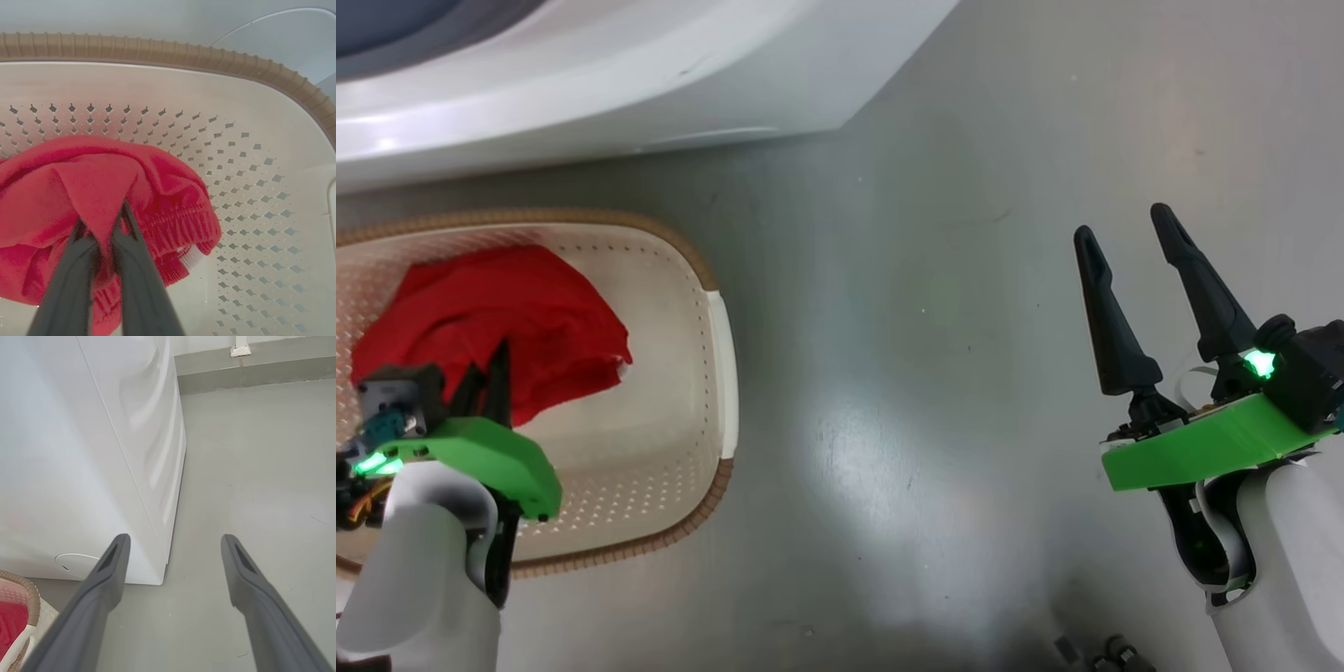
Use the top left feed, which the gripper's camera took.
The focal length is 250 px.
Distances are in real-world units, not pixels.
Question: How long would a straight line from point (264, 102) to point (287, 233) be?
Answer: 9.0cm

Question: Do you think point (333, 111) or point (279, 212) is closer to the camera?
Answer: point (333, 111)

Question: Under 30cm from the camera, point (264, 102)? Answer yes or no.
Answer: yes

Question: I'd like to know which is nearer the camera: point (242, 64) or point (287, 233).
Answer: point (242, 64)

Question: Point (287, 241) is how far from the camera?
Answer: 18.5cm

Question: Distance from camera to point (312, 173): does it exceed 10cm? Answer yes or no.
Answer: yes

